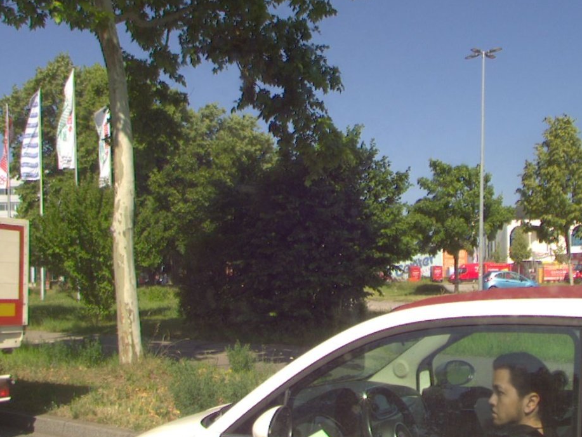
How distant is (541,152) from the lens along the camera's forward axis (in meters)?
20.6

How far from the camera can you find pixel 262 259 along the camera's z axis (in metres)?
15.5

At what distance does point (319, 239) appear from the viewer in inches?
594

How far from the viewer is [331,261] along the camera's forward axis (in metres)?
15.8

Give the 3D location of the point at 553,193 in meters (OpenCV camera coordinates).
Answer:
(8.18, -0.74, 19.33)

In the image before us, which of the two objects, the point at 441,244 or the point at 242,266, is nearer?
the point at 242,266

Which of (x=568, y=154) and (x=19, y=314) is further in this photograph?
(x=568, y=154)

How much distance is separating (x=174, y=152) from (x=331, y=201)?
170 inches

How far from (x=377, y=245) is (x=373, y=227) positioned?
0.69 meters

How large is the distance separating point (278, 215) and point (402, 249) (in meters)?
3.25

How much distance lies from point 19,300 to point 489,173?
33517 millimetres

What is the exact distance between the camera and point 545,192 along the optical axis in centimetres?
2018

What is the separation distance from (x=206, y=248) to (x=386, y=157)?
5.51 metres

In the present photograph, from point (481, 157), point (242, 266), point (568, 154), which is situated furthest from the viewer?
point (481, 157)

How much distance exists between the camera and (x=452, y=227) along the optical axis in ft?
113

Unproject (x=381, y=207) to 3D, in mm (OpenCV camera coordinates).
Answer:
(2285, -260, 15646)

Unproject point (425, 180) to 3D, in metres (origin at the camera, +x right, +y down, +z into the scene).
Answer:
(7.99, -2.15, 37.17)

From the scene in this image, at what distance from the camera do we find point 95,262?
21.1m

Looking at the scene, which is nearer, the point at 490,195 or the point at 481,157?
the point at 481,157

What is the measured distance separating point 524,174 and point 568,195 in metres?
1.54

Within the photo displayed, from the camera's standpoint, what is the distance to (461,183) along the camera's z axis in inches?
1430

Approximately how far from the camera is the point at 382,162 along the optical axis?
16642mm

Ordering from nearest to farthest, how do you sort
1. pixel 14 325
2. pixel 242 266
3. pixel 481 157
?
pixel 14 325 → pixel 242 266 → pixel 481 157
